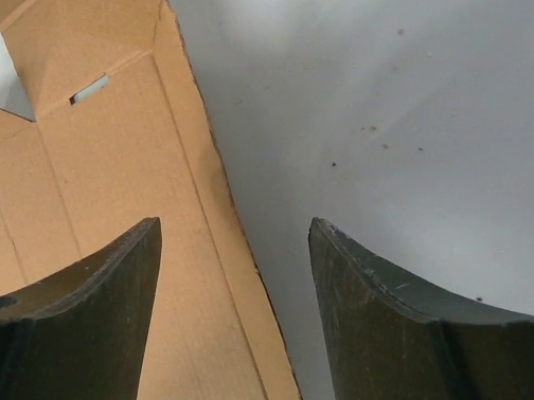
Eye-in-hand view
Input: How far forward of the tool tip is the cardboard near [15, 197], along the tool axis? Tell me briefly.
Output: 0.067 m from the fingertips.
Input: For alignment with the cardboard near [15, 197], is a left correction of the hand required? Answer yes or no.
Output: Yes.
